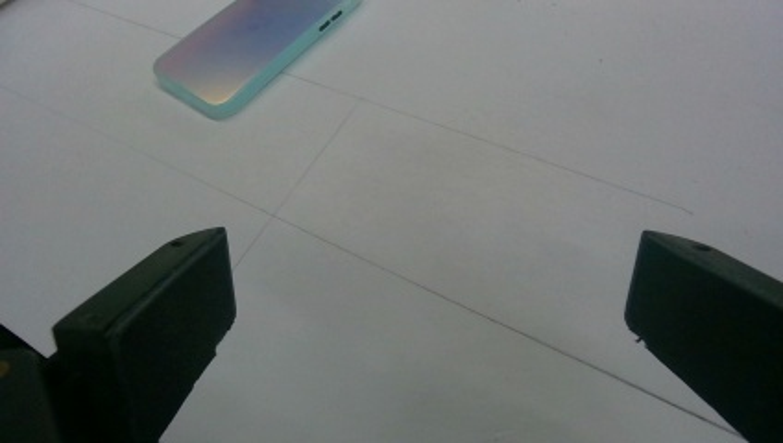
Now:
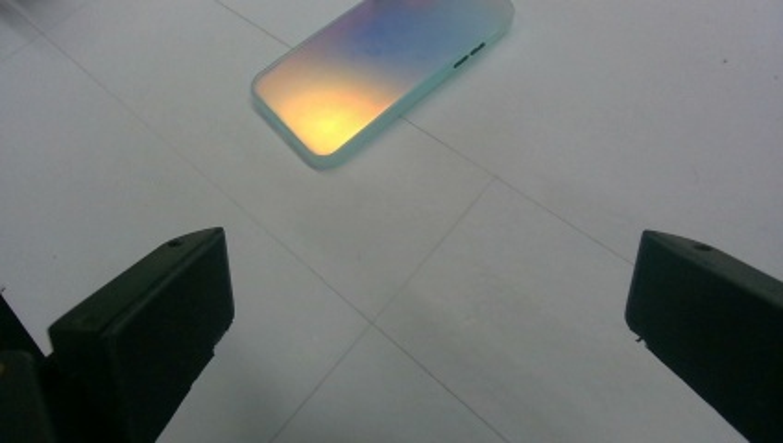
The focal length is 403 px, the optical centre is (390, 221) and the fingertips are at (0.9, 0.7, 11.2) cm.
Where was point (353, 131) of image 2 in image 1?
[243, 82]
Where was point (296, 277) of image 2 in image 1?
[207, 198]
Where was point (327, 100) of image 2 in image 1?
[219, 67]
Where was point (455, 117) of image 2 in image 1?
[325, 65]
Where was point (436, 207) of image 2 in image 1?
[317, 127]
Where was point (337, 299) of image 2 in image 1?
[242, 205]
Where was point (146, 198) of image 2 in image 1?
[68, 168]
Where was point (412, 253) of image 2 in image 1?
[301, 161]
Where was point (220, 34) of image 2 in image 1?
[120, 38]
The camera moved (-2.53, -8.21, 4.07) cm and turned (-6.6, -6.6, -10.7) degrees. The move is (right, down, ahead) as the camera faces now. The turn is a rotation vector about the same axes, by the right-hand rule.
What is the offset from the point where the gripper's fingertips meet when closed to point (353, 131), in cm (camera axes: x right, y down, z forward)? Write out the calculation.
In image 1: (243, 82)
Lens distortion: small
Corrected for the turn = (243, 82) rotated by (6.6, 6.6, 10.7) degrees = (320, 12)
Disparity in y = 12 − 131 = -119 px
Pixels from centre = 12 − 221 = -209 px
Depth = (focal length × move down − pixels from centre × move ahead) ÷ disparity = (403 × (-8.21) − (-209) × 4.07) ÷ (-119) = (-3308.63 − (-850.63)) ÷ (-119) = -2458 ÷ (-119) = 20.7 cm
Right of the camera = (x − centre x) × depth ÷ focal length = (353 − 390) × 20.7 ÷ 403 = -1.9 cm
Down from the camera = (y − centre y) × depth ÷ focal length = (131 − 221) × 20.7 ÷ 403 = -4.6 cm
Offset = (right, down, depth) − fingertips = (-1.9, -4.6, 20.7) − (0.9, 0.7, 11.2) = (-2.8, -5.3, 9.5) cm
Between the fingers? no
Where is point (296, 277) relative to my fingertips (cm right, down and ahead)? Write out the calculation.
In image 1: (207, 198)
Lens distortion: small
Corrected for the turn = (207, 198) rotated by (6.6, 6.6, 10.7) degrees = (269, 124)
Disparity in y = 124 − 277 = -153 px
Pixels from centre = 124 − 221 = -97 px
Depth = (focal length × move down − pixels from centre × move ahead) ÷ disparity = (403 × (-8.21) − (-97) × 4.07) ÷ (-153) = (-3308.63 − (-394.79)) ÷ (-153) = -2913.84 ÷ (-153) = 19.0 cm
Right of the camera = (x − centre x) × depth ÷ focal length = (296 − 390) × 19.0 ÷ 403 = -4.4 cm
Down from the camera = (y − centre y) × depth ÷ focal length = (277 − 221) × 19.0 ÷ 403 = 2.6 cm
Offset = (right, down, depth) − fingertips = (-4.4, 2.6, 19.0) − (0.9, 0.7, 11.2) = (-5.3, 1.9, 7.8) cm
Between the fingers? no
